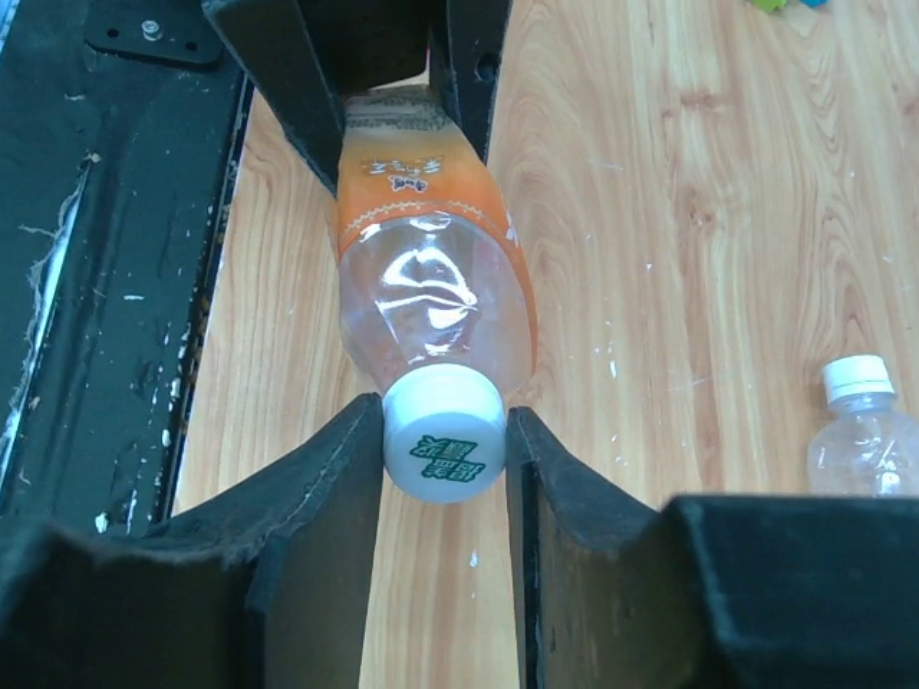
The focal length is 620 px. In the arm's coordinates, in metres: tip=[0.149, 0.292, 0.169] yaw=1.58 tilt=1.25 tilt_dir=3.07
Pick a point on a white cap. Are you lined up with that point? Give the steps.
White cap: pixel (442, 408)
Where the gripper would land if it went straight down: (444, 415)
Offset right in the picture ≈ -0.003 m
Offset up in the picture ≈ -0.002 m
Picture right, in the arm's axes = (cos(yaw), sin(yaw)) = (cos(1.58), sin(1.58)) = (-0.009, 1.000)
Picture up, in the arm's axes = (-sin(yaw), cos(yaw)) = (-1.000, -0.009)
Move = offset right * picture right + offset up * picture up = -0.003 * (-0.009, 1.000) + (-0.002) * (-1.000, -0.009) = (0.002, -0.003) m
Goal = tip + move = (0.149, 0.292) + (0.002, -0.003) = (0.151, 0.289) m
Distance to move = sqrt(0.002^2 + (-0.003)^2) = 0.004 m
Lined up (within 0.02 m)? 0.004 < 0.02, so yes
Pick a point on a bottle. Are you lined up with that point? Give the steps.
Bottle: pixel (438, 329)
Where the gripper would land if it went straight down: (444, 415)
Offset right in the picture ≈ -0.002 m
Offset up in the picture ≈ 0.022 m
Picture right, in the arm's axes = (cos(yaw), sin(yaw)) = (cos(1.58), sin(1.58)) = (-0.009, 1.000)
Picture up, in the arm's axes = (-sin(yaw), cos(yaw)) = (-1.000, -0.009)
Move = offset right * picture right + offset up * picture up = -0.002 * (-0.009, 1.000) + 0.022 * (-1.000, -0.009) = (-0.022, -0.002) m
Goal = tip + move = (0.149, 0.292) + (-0.022, -0.002) = (0.127, 0.290) m
Distance to move = sqrt((-0.022)^2 + (-0.002)^2) = 0.022 m
Lined up (within 0.02 m)? 0.022 >= 0.02, so no
